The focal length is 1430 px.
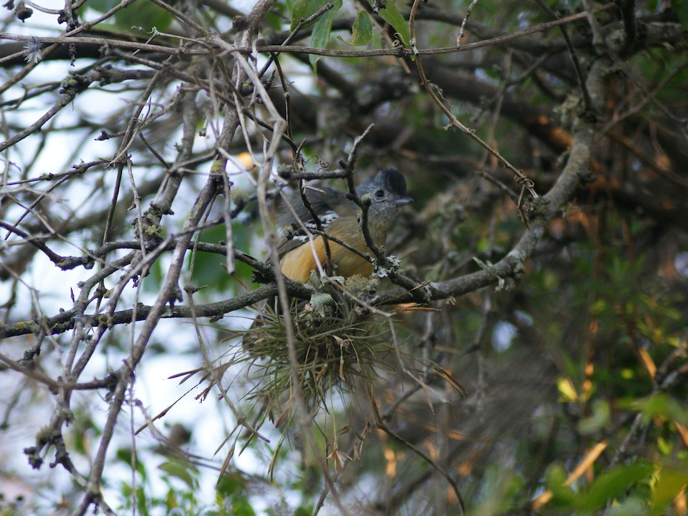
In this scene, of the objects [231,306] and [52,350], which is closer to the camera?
[231,306]

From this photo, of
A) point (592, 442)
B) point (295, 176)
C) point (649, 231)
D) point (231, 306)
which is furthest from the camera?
point (649, 231)

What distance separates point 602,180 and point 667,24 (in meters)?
1.82

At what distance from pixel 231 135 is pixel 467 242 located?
4745 mm

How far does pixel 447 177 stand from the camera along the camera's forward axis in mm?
10682

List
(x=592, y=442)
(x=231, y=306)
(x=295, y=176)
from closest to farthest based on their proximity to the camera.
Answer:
1. (x=295, y=176)
2. (x=231, y=306)
3. (x=592, y=442)

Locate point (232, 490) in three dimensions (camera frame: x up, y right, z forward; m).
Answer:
(-1.18, -0.57, 7.27)

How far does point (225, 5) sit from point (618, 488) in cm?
435

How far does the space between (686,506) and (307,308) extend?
2028mm

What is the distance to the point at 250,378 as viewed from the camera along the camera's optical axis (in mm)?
5838

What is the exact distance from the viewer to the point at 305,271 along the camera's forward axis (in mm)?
7638

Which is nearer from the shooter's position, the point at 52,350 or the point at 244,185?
the point at 52,350

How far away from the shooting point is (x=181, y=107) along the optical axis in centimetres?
791

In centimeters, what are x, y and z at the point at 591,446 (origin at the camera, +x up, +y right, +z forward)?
(-110, 144, 838)

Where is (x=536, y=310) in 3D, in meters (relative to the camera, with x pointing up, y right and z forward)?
(-0.36, 1.31, 9.75)

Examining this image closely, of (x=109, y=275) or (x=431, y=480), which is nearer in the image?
(x=109, y=275)

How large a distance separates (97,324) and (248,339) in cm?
197

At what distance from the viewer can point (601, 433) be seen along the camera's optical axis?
7645 millimetres

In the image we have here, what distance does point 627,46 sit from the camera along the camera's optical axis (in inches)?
280

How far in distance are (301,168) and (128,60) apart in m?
1.03

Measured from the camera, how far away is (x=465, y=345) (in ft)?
32.9

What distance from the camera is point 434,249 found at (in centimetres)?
934

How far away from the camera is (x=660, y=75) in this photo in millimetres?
8634
